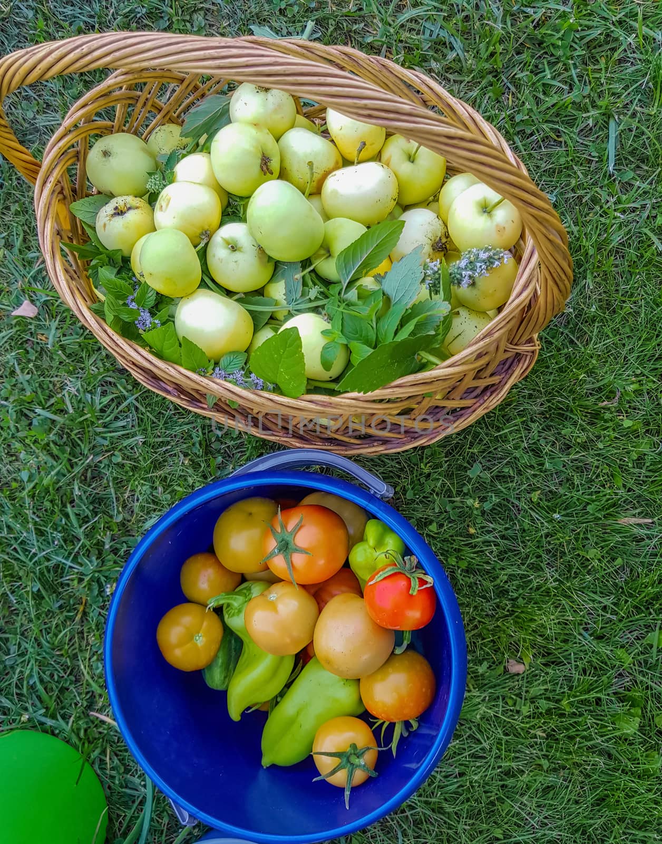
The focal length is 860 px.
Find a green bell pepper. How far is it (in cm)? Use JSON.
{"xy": [253, 658], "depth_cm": 70.0}
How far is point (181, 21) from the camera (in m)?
0.86
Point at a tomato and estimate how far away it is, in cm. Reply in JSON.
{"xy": [345, 753], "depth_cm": 64.8}
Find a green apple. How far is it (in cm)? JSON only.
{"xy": [284, 222], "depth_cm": 63.5}
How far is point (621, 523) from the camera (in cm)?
82.1
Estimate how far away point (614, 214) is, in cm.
83.9
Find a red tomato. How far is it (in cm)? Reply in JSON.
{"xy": [306, 544], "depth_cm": 66.7}
